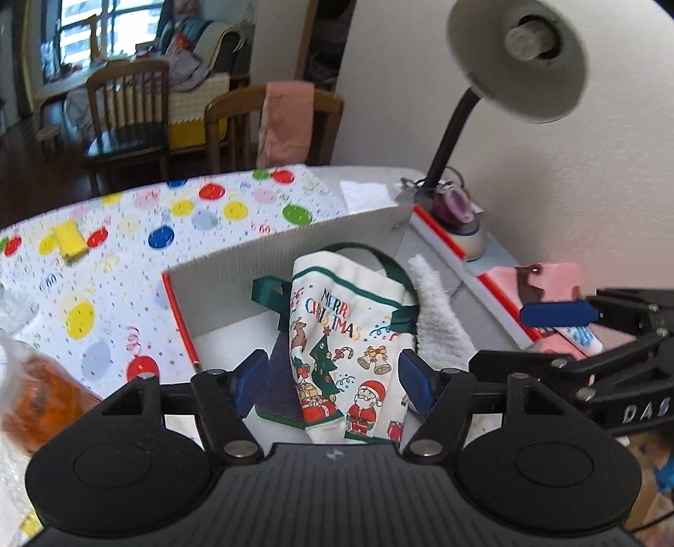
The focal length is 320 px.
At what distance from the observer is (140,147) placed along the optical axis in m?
1.096

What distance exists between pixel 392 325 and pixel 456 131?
13.05 inches

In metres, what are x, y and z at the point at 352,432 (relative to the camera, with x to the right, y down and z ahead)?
(0.016, 0.127, 0.239)

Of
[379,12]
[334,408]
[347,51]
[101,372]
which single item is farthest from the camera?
[347,51]

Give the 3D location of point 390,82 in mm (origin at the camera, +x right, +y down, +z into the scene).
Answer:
(151, -517, 703)

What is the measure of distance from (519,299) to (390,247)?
0.223 metres

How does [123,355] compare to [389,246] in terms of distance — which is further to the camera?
[389,246]

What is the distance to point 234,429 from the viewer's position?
6.5cm

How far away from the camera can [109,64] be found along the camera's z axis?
2215mm

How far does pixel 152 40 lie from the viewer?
2628 millimetres

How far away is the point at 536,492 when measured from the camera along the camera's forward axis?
37 millimetres

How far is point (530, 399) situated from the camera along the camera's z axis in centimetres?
7.6

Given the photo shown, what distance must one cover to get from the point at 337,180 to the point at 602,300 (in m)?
0.467

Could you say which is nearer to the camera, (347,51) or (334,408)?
(334,408)

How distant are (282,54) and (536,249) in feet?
5.826

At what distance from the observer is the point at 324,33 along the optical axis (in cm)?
318.6

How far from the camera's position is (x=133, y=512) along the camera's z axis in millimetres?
33

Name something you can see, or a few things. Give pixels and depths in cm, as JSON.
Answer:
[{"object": "white box", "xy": [295, 244], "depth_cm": 28.9}]
